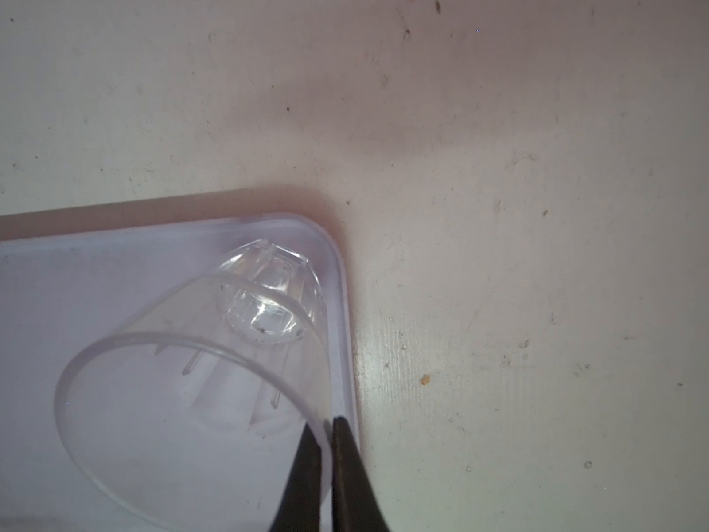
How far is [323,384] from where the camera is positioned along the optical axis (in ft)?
0.63

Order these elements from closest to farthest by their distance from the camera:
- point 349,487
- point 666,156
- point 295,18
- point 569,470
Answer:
point 349,487
point 295,18
point 666,156
point 569,470

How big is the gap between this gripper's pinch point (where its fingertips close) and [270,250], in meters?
0.11

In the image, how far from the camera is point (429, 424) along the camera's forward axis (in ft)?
0.70

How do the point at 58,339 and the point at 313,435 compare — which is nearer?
the point at 313,435

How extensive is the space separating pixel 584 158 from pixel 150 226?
24.8 cm

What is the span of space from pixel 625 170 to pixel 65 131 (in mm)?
313

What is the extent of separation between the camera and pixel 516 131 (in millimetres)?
166

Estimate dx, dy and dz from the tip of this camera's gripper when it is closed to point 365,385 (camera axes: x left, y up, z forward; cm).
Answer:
(-1.5, -2.5, 10.9)

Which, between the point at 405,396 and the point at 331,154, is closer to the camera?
the point at 331,154

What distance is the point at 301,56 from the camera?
15.3cm

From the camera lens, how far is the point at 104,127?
15.9cm

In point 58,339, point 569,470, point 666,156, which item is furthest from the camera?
point 569,470

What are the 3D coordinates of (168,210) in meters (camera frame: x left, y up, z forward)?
(0.113, 0.031, 0.170)

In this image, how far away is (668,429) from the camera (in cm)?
21.6

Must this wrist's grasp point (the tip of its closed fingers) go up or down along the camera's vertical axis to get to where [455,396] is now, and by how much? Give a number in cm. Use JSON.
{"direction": "down", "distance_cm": 3.1}

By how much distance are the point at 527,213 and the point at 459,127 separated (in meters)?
0.06

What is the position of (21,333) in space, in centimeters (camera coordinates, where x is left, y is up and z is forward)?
(24.0, -4.5, 19.1)

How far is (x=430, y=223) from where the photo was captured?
0.18m

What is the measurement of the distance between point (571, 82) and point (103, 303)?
30.0 cm

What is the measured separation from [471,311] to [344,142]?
12.1cm

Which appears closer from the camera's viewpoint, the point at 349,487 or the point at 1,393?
the point at 349,487

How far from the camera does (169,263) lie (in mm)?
178

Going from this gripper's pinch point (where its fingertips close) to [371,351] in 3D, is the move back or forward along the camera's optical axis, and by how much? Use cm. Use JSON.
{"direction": "forward", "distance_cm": 10.3}

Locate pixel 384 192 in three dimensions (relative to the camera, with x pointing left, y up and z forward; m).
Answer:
(-0.016, 0.039, 0.172)

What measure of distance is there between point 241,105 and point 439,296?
15.4 cm

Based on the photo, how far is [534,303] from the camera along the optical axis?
0.19m
